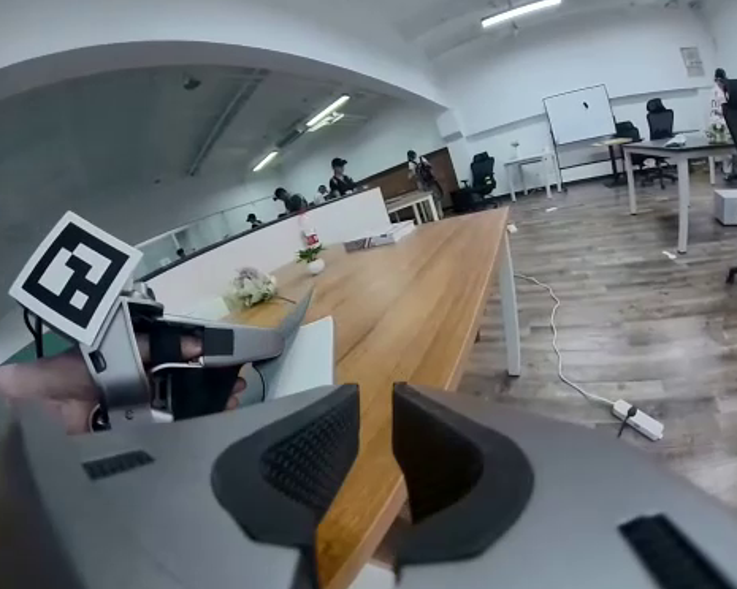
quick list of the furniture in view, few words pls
tables, office chairs, whiteboard
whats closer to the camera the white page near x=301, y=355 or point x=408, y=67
The white page near x=301, y=355
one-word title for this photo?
Office
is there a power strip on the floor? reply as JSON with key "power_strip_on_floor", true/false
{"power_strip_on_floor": true}
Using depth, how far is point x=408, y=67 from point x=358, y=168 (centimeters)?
About 291 centimeters
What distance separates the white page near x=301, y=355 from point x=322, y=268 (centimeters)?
About 48 centimeters
